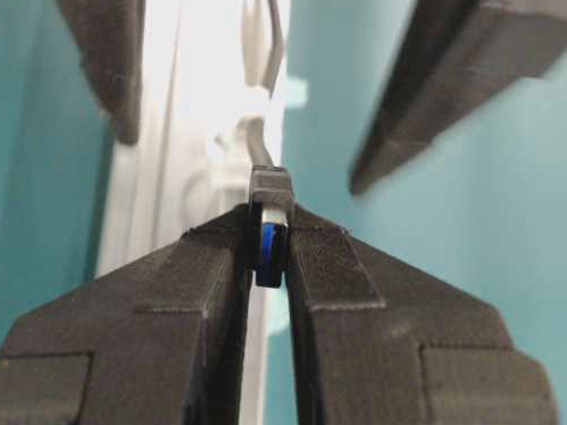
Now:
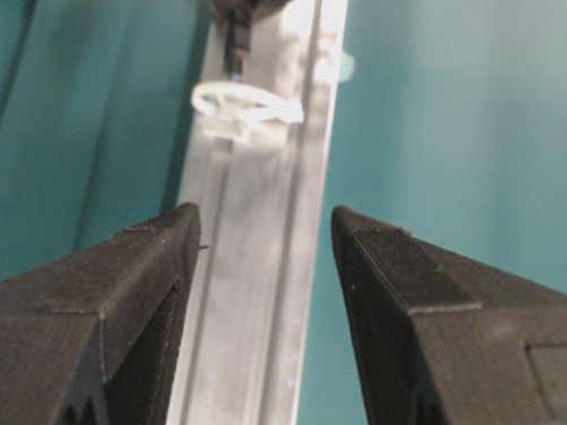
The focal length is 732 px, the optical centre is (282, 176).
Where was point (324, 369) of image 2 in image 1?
out of view
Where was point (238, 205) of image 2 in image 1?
out of view
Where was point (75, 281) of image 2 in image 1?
on the gripper
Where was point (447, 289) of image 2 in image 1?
on the gripper
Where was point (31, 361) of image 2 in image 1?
on the gripper
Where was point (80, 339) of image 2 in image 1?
on the gripper
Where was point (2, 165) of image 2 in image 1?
out of view
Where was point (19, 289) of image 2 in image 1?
on the gripper
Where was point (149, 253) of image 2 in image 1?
on the gripper
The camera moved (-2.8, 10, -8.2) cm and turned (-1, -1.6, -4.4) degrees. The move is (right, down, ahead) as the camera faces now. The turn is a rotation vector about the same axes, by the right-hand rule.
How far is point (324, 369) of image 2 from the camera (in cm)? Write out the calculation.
Same point in image 1: out of view, so can't triangulate
Depth by eye ≈ 30.7 cm
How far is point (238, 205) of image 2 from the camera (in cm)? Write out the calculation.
Same point in image 1: out of view, so can't triangulate
Depth by eye ≈ 30.4 cm
